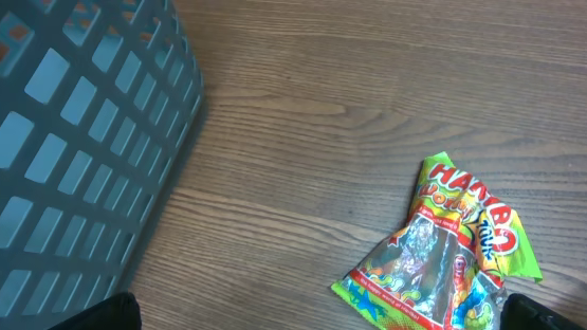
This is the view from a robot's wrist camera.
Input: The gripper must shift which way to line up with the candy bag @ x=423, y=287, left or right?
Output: Should be right.
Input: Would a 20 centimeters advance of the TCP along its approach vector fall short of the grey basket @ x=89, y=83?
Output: No.
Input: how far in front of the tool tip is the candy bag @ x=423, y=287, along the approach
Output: 13.6 centimeters ahead.
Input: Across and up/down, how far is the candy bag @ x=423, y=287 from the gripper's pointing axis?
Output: The alignment correction needed for the candy bag @ x=423, y=287 in the gripper's own frame is 8.4 centimeters right and 11.2 centimeters down.
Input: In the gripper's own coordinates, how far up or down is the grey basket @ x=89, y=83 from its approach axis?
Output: The up/down move of the end effector in its own frame that lines it up with the grey basket @ x=89, y=83 is 4.2 centimeters up.
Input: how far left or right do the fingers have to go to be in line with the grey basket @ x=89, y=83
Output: 13.0 centimeters left to line up with the grey basket @ x=89, y=83.
